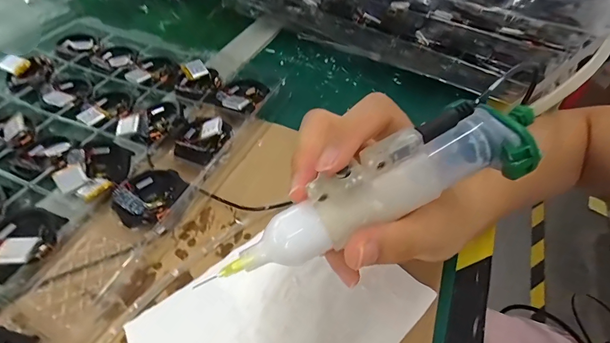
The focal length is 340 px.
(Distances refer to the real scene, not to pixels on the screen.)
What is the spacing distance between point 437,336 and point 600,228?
1.110 m

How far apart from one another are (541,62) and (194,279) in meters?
0.364

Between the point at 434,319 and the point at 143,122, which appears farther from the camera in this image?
the point at 143,122

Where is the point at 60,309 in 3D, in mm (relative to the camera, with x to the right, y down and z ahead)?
(-157, 89, 222)

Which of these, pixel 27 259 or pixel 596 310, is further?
pixel 596 310

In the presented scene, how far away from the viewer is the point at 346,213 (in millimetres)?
145

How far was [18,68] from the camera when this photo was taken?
37.2 centimetres

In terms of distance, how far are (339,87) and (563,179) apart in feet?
0.777

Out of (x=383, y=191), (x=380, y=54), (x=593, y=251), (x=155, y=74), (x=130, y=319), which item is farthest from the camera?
(x=593, y=251)

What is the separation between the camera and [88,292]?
0.231m

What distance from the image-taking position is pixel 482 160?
0.508 ft

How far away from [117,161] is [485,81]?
359mm

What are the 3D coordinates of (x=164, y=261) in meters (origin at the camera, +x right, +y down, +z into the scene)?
(-0.102, 0.065, 0.250)

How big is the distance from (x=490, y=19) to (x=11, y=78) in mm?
501

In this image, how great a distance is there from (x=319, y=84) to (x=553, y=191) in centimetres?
25.8

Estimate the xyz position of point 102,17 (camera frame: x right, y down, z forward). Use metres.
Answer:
(-0.344, -0.261, 0.585)

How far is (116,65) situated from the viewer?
1.290ft

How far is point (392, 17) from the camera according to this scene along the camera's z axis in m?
0.372

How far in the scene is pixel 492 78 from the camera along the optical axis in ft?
1.123

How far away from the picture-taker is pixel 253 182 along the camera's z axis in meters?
0.299

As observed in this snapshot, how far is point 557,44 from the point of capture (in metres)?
0.328

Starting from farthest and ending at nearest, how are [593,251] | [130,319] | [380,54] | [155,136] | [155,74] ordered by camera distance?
[593,251]
[380,54]
[155,74]
[155,136]
[130,319]

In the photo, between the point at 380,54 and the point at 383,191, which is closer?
the point at 383,191
